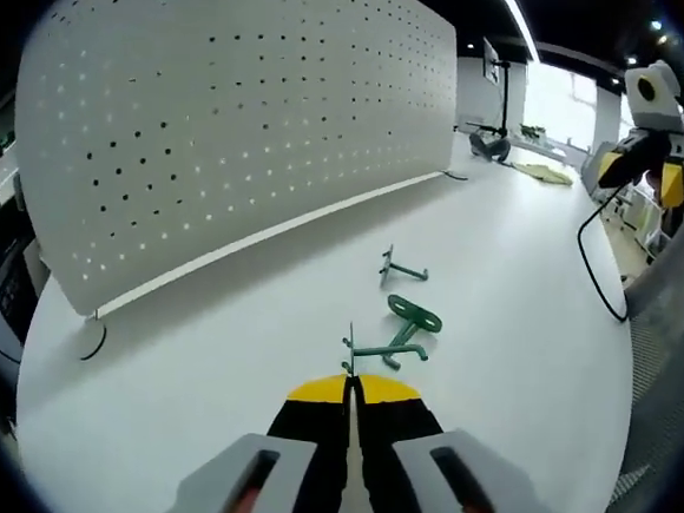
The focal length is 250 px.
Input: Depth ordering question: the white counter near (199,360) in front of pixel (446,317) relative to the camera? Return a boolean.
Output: true
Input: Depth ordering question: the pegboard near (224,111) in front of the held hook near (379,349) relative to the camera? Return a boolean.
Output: false
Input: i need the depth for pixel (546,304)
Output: 18 centimetres
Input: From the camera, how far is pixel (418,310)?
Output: 17 centimetres
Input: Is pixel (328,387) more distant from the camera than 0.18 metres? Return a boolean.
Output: false
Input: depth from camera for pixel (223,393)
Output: 13 centimetres
